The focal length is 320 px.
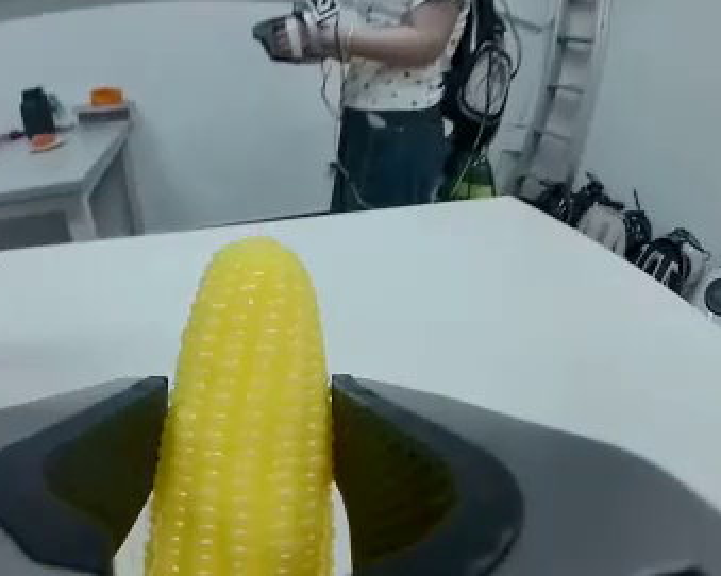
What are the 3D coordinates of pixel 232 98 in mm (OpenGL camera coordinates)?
(-580, 922, -1297)

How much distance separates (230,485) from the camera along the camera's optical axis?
3.36 inches

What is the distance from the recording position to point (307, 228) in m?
0.466

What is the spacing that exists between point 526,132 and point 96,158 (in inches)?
114.16

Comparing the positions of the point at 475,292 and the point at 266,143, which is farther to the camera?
the point at 266,143

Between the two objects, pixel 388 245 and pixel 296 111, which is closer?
pixel 388 245

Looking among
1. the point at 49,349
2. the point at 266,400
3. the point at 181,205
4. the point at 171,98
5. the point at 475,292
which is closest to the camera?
the point at 266,400

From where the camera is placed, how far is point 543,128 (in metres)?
2.346

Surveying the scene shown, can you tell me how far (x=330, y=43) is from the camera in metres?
0.565

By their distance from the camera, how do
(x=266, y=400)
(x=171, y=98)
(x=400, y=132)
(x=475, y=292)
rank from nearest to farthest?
(x=266, y=400), (x=475, y=292), (x=400, y=132), (x=171, y=98)

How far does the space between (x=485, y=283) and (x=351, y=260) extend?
17.0 centimetres

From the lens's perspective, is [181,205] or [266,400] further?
[181,205]

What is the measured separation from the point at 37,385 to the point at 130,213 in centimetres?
155.5

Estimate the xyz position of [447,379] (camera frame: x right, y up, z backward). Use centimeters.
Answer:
(7.8, -8.0, -29.9)

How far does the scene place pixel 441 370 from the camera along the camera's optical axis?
1.005ft

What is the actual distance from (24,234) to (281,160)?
1518mm

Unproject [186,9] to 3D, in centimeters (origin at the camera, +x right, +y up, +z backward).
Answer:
(-68.4, 121.9, -92.4)

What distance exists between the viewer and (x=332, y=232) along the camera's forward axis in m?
0.467

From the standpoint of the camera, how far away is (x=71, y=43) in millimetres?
727

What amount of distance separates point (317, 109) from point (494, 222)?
139.3 centimetres

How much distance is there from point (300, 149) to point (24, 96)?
1.431 metres

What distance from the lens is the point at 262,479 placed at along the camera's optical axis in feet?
0.290

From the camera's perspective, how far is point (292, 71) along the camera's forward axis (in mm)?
1371
